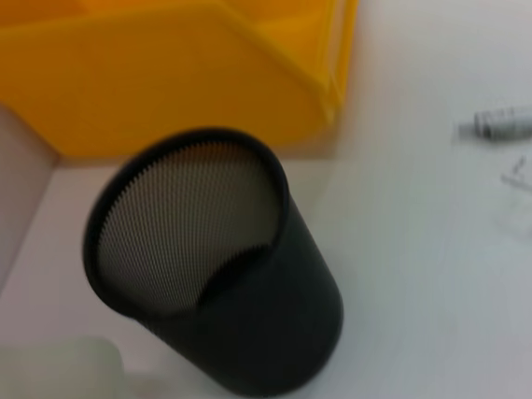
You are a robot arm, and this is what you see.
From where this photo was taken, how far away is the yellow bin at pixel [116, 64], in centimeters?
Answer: 29.5 centimeters
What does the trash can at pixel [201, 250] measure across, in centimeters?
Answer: 7.6 centimeters
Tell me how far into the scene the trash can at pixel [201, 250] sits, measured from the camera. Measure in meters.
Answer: 0.281 meters
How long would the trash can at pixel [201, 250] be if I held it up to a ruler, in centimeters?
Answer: 12.8 centimeters
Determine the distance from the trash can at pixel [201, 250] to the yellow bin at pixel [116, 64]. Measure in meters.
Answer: 0.107 meters
